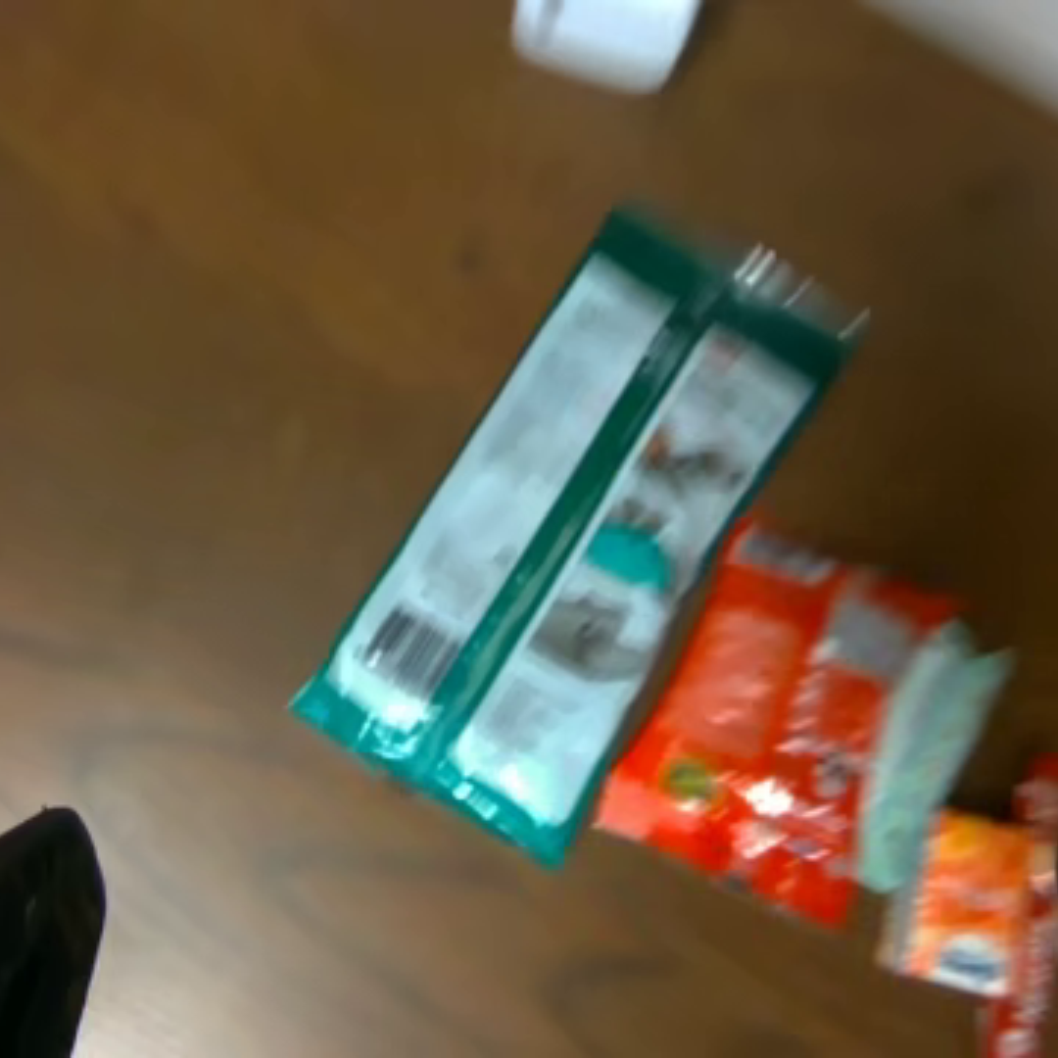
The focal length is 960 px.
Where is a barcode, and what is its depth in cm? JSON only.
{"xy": [409, 650], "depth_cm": 43.3}
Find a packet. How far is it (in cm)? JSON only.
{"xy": [477, 686], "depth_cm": 43.1}
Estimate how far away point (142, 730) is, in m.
0.42
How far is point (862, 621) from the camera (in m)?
0.42
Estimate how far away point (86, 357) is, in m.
0.45
